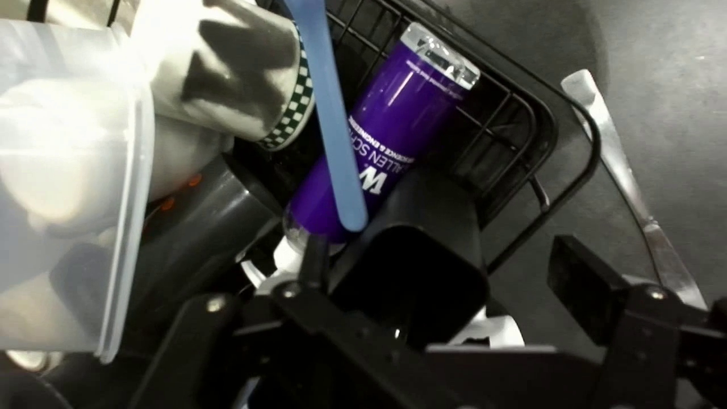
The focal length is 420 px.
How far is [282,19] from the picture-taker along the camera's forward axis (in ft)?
0.81

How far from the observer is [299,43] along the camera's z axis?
245 mm

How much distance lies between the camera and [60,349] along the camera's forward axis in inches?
9.28

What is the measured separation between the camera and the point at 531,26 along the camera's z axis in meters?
0.28

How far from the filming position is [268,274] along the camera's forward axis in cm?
32.7

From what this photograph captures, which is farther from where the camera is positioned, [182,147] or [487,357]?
[182,147]

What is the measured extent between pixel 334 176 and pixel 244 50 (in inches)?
3.23

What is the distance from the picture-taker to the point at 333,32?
11.32 inches

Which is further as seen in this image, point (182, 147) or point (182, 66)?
point (182, 147)

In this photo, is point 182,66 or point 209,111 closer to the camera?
point 182,66

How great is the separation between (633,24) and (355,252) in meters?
0.22

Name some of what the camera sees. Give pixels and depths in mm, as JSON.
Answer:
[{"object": "purple bottle", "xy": [398, 121], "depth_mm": 227}, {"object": "black square cup", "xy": [448, 211], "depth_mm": 207}]

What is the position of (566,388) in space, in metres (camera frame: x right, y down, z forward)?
(0.040, 0.037, 0.083)

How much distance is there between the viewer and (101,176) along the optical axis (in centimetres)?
19.3

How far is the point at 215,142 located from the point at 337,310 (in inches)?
8.37

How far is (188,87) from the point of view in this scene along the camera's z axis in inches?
8.39

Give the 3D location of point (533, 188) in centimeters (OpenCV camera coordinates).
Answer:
(12.4, -1.2, 30.5)

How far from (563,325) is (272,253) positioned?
0.23 metres
